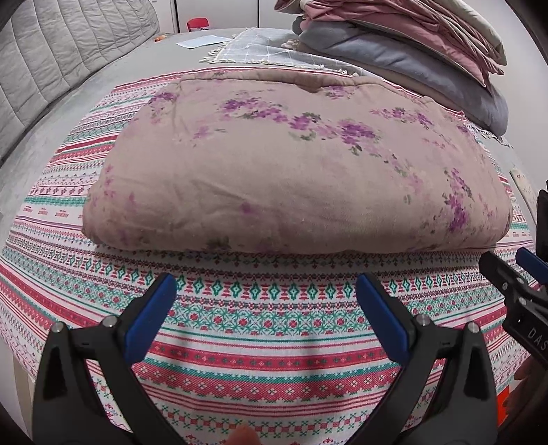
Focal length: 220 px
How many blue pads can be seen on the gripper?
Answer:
There are two blue pads.
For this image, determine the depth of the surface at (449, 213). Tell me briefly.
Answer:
Measured from the camera, the surface at (449, 213) is 15.0cm away.
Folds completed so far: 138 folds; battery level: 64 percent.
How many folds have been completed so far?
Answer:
138 folds have been completed so far.
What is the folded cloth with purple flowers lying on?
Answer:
A striped, patterned sheet
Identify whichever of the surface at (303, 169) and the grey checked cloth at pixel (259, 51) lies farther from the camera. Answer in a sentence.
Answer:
Of the surface at (303, 169) and the grey checked cloth at pixel (259, 51), the one sitting further away is the grey checked cloth at pixel (259, 51).
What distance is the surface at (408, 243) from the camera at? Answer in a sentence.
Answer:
As far as I can tell, the surface at (408, 243) is 15.8cm from the camera.
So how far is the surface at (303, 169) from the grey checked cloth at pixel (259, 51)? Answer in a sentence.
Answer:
The estimated distance from the grey checked cloth at pixel (259, 51) to the surface at (303, 169) is 72.3cm.
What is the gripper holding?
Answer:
Nothing
